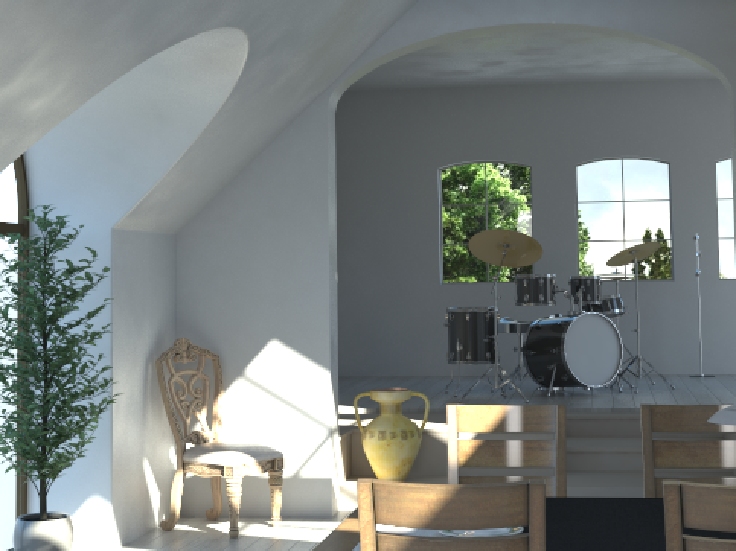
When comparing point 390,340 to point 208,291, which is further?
point 390,340

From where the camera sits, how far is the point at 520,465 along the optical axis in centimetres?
529

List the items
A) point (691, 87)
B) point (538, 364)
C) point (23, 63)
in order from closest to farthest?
1. point (23, 63)
2. point (538, 364)
3. point (691, 87)

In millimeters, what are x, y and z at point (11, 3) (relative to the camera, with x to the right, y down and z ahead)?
(-1247, -951, 4698)

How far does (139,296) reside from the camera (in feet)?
26.9

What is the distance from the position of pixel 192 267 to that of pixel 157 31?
3.19m

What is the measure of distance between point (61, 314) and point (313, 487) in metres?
2.41

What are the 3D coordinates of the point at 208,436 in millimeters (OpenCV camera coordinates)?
(-999, 998, 8596)

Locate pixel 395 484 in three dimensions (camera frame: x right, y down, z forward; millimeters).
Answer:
(68, 510, 3361)

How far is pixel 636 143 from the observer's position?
44.2 ft

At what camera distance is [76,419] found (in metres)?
7.78

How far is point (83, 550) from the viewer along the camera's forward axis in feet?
25.5

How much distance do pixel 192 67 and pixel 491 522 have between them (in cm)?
437

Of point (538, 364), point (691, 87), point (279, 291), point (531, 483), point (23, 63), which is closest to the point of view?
point (531, 483)

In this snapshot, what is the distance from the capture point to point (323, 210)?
28.7 ft

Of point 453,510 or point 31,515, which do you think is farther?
point 31,515

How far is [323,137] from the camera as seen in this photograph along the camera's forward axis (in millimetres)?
8731

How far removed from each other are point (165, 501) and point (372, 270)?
18.4ft

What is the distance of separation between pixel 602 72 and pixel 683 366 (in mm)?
3024

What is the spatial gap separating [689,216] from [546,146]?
1.59 m

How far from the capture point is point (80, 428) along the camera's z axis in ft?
22.9

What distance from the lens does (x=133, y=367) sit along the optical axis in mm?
8084
